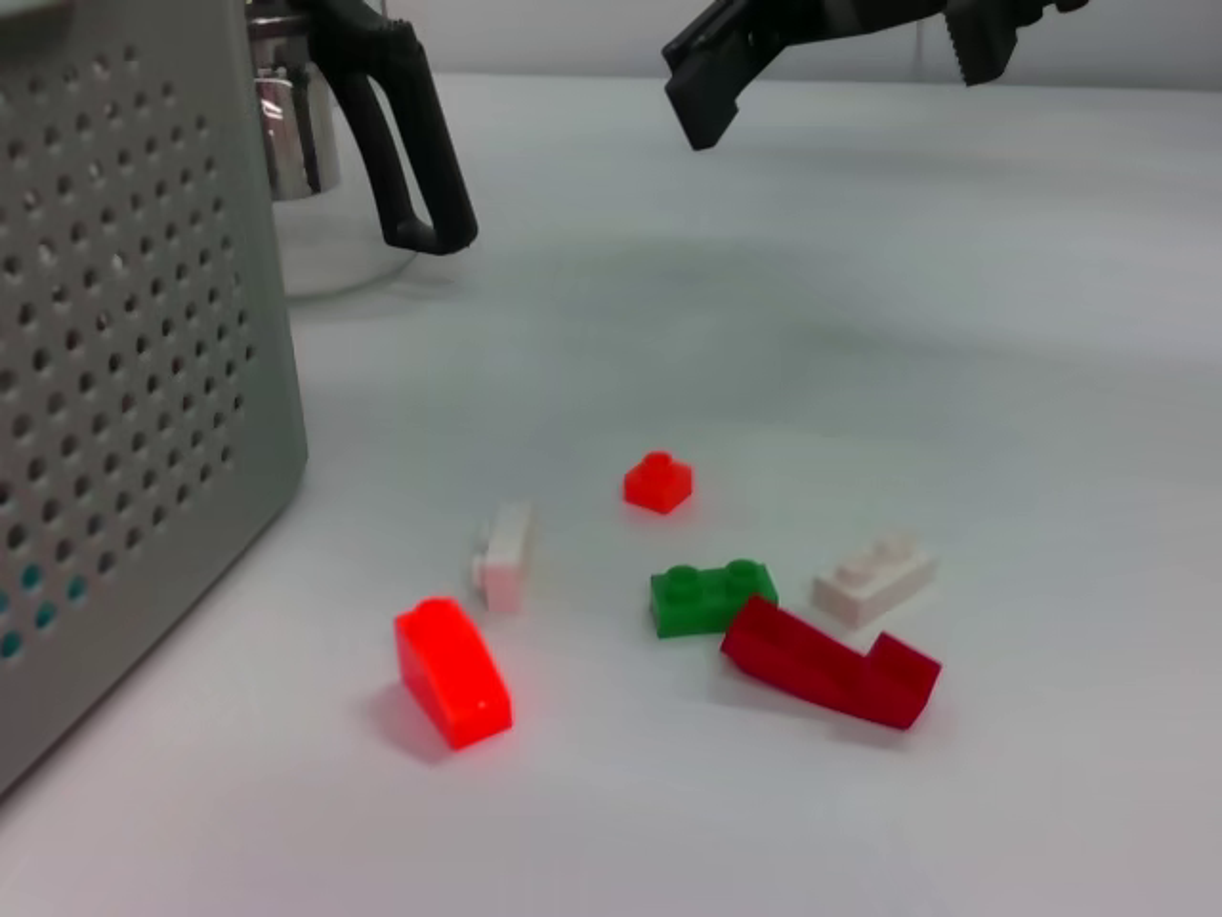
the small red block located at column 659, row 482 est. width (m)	0.021
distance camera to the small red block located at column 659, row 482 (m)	0.352
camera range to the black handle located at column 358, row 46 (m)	0.454
